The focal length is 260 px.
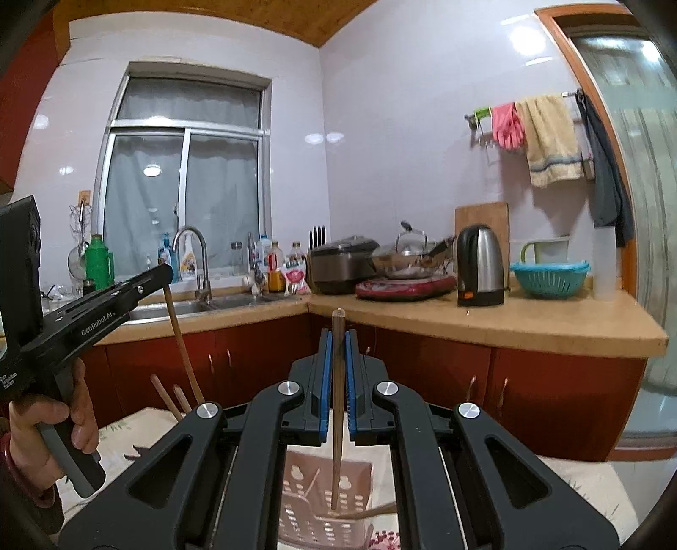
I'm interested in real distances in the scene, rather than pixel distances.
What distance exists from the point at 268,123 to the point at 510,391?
6.232ft

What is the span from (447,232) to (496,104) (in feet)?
2.17

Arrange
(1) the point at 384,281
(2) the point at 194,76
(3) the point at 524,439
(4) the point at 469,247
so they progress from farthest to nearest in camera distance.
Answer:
(2) the point at 194,76 > (1) the point at 384,281 > (4) the point at 469,247 > (3) the point at 524,439

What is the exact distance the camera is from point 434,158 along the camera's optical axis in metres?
1.12

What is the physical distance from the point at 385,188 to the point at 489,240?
0.86m

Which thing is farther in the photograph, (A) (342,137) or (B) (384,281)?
(A) (342,137)

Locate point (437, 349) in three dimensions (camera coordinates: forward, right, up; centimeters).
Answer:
(57.6, 23.7, -18.3)

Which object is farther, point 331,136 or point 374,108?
point 331,136

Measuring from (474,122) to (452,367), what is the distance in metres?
0.98

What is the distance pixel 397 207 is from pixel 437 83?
0.73 meters

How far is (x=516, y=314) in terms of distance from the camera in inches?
20.59

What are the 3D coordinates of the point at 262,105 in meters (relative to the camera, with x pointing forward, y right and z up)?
(1.591, -0.564, 1.238)

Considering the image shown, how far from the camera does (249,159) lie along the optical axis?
1640 mm

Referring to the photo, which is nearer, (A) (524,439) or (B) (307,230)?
(A) (524,439)

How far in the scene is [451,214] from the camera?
3.595ft

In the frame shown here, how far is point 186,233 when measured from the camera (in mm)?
1258

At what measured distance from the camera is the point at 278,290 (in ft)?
4.37

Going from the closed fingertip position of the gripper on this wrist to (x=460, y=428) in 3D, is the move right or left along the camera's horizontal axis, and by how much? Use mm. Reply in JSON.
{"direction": "right", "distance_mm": 34}

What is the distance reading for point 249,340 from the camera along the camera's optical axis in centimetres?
87.3

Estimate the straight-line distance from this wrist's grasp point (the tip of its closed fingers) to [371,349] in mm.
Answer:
675

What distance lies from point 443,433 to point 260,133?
191.1 cm

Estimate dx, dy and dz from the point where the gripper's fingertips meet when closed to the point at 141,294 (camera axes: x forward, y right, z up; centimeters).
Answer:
(2.2, -14.7, 2.1)

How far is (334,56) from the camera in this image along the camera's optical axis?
159.4 centimetres

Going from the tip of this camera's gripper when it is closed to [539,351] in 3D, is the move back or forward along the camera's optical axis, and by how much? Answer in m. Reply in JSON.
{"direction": "forward", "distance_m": 0.254}

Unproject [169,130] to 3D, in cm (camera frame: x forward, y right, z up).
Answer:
(121.0, -107.8, 90.3)

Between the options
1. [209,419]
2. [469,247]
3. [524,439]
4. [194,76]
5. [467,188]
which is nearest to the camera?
[209,419]

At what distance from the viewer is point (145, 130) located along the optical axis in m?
1.11
